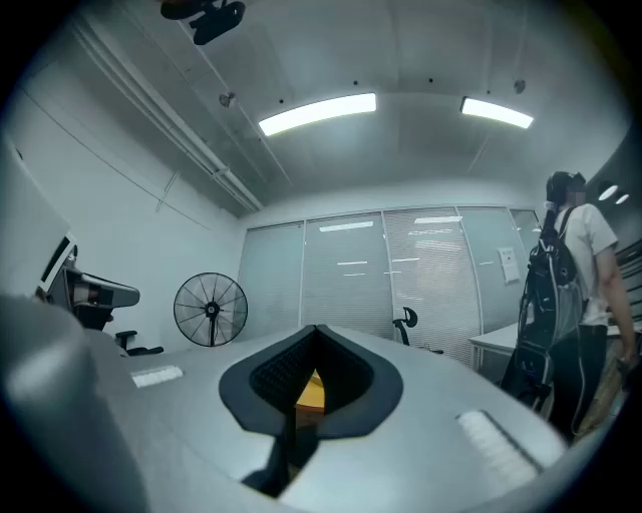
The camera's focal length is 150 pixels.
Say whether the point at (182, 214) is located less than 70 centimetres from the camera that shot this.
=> no
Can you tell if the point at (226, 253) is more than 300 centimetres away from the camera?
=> no
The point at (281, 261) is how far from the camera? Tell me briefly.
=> 204 centimetres from the camera.
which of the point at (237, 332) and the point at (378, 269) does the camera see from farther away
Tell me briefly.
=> The point at (378, 269) is more distant.
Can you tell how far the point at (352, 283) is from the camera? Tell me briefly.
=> Depth: 169 centimetres.
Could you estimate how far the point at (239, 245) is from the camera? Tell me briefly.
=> It's about 234 centimetres away.
